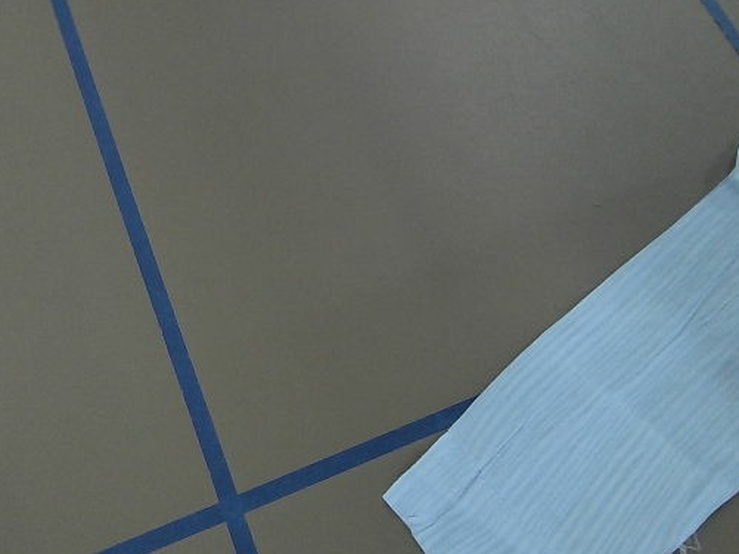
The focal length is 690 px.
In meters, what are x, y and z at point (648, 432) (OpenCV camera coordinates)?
(0.148, 0.083, 0.372)

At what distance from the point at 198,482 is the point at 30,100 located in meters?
0.257

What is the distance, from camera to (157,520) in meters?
0.342

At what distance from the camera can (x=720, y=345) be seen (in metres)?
0.391

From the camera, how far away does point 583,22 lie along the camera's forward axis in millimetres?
461

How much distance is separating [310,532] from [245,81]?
0.891ft

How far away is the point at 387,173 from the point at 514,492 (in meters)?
0.195

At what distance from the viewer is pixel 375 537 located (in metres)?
0.347

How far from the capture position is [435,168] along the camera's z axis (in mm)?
419

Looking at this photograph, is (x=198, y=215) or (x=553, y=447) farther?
(x=198, y=215)

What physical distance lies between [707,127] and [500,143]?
13.1cm

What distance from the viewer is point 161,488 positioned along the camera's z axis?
347 mm

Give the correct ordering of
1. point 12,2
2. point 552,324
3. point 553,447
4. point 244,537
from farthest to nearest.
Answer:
point 12,2 → point 552,324 → point 553,447 → point 244,537

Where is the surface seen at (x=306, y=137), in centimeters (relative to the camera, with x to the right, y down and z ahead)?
(-3.9, -8.5, 42.0)

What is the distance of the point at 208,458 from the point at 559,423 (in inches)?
7.36

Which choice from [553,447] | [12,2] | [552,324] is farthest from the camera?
[12,2]

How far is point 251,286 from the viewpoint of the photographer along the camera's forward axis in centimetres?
38.6

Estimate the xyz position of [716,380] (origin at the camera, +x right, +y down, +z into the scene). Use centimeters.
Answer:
(18.9, 5.7, 38.4)

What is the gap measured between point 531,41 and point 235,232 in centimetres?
22.9

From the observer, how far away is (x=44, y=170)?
402mm

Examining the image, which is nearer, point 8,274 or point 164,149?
point 8,274

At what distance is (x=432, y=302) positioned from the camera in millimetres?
390

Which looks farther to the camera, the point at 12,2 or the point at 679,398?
the point at 12,2
